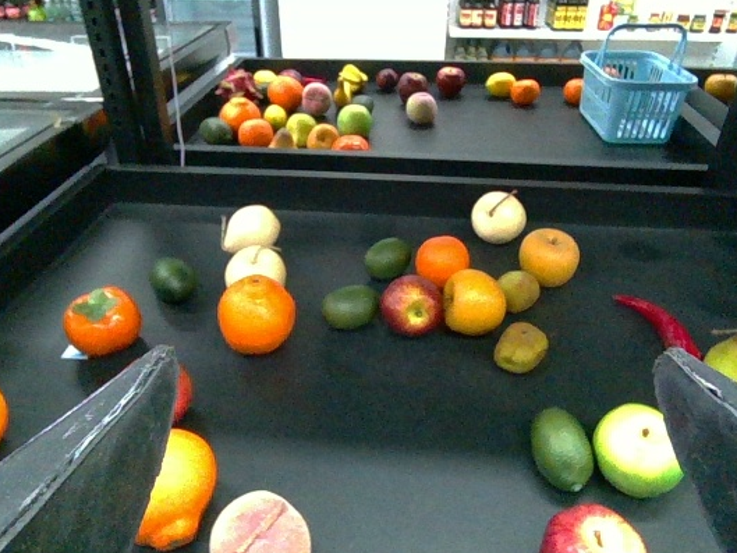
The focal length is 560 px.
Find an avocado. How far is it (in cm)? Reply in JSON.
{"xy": [560, 447], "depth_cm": 53.6}
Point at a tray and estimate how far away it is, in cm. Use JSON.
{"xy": [381, 438], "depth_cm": 60.1}
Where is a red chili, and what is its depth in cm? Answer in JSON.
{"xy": [658, 322], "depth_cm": 73.2}
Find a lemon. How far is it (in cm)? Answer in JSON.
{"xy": [183, 485], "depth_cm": 48.4}
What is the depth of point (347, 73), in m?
1.717
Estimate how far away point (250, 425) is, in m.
0.615
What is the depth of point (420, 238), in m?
0.946
